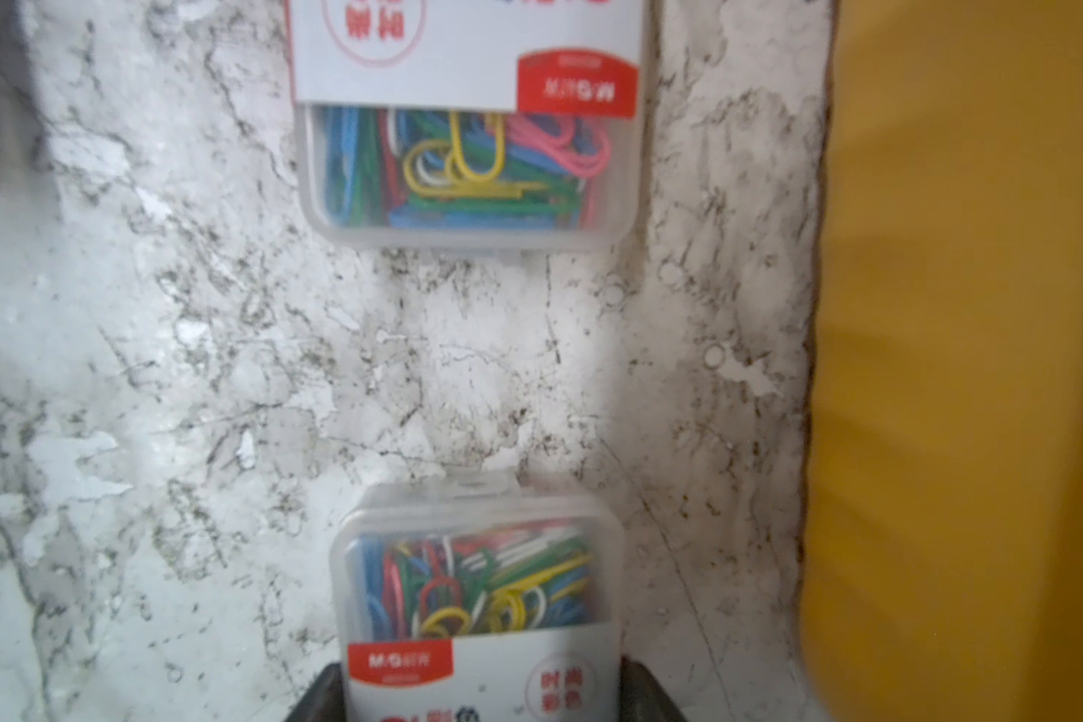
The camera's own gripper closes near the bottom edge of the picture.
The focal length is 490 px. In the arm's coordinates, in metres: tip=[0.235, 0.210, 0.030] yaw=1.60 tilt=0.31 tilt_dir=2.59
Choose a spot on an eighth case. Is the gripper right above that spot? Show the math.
Eighth case: at (482, 658)
Where the gripper would land: (489, 696)
Gap right in the picture ≈ -0.002 m
Gap up in the picture ≈ 0.013 m
Picture right, in the arm's axes = (cos(yaw), sin(yaw)) = (cos(1.60), sin(1.60)) = (-0.029, 1.000)
Picture up, in the arm's axes = (-sin(yaw), cos(yaw)) = (-1.000, -0.029)
Move = gap right * picture right + gap up * picture up = -0.002 * (-0.029, 1.000) + 0.013 * (-1.000, -0.029) = (-0.013, -0.002) m
Target = tip + move = (0.235, 0.210) + (-0.013, -0.002) = (0.222, 0.208) m
Length of the move = sqrt((-0.013)^2 + (-0.002)^2) = 0.013 m
Lined up (within 0.02 m)? 0.013 < 0.02, so yes
